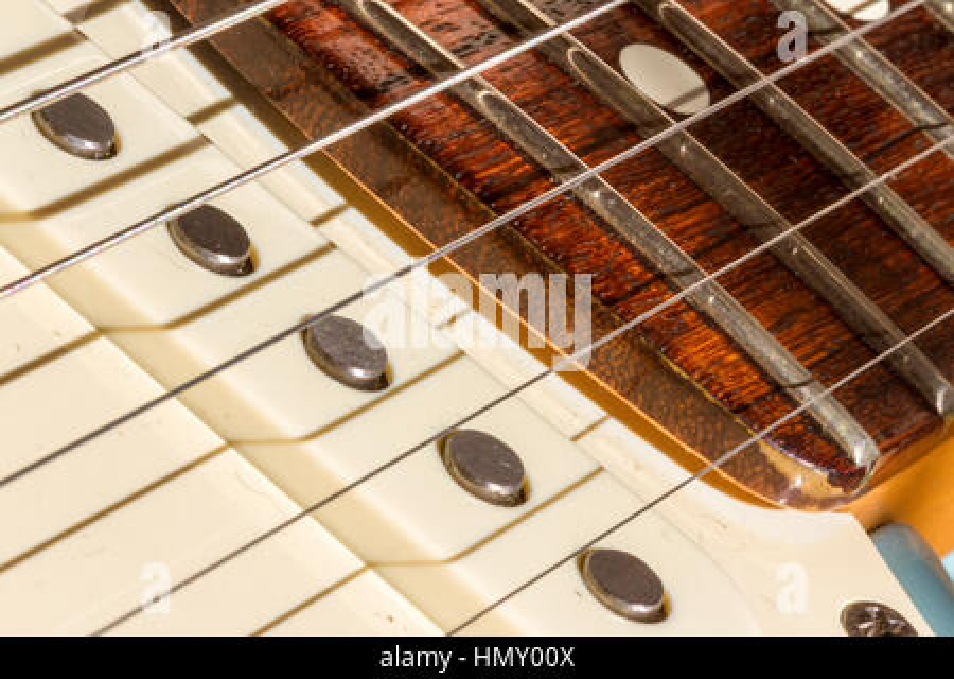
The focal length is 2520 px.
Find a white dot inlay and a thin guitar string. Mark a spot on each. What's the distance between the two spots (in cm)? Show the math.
White dot inlay: at (664, 79), depth ≈ 16.0 cm
Thin guitar string: at (545, 372), depth ≈ 14.2 cm
Difference in the image plane ≈ 2.0 cm
Depth difference = 16.0 - 14.2 = 1.8 cm
Total distance = sqrt(difference in the image plane^2 + depth difference^2) = sqrt(2.0^2 + 1.8^2) = 2.7 cm
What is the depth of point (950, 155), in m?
0.167
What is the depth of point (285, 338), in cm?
13.5
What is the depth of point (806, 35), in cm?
16.9
